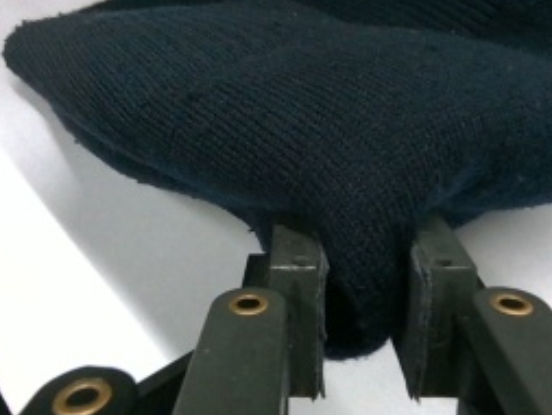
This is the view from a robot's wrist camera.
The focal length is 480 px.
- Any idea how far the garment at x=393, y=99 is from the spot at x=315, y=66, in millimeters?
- 20 millimetres.
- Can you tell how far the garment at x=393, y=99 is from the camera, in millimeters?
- 95 millimetres.
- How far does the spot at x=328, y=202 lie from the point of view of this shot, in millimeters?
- 87 millimetres.
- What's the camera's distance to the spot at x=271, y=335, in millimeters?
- 64 millimetres.
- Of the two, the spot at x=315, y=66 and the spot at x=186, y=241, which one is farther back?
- The spot at x=186, y=241.
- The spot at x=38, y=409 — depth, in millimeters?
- 56 millimetres.
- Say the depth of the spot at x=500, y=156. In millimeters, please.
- 95 millimetres.
